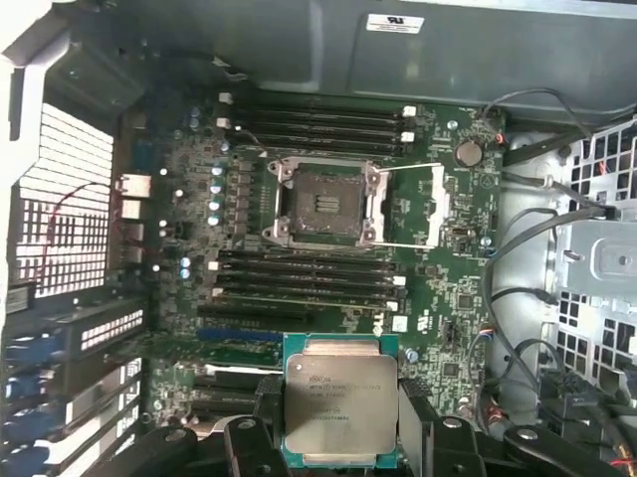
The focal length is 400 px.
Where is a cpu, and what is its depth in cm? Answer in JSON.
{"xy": [338, 402], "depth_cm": 14.7}
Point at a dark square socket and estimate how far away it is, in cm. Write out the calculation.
Position in the image: (323, 204)
Opposite edges: (294, 201), (362, 206)
Apparent size = sqrt((362 - 294)^2 + (206 - 201)^2) = 68 px
Actual size ≈ 5.7 cm
Distance from the camera = focal length * actual size / apparent size = 400 * 5.7 / 68 = 33.5 cm
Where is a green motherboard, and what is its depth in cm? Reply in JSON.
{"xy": [448, 309], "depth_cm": 33.2}
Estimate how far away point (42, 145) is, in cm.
22.1
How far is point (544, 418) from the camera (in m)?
0.276
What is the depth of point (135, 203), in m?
0.303
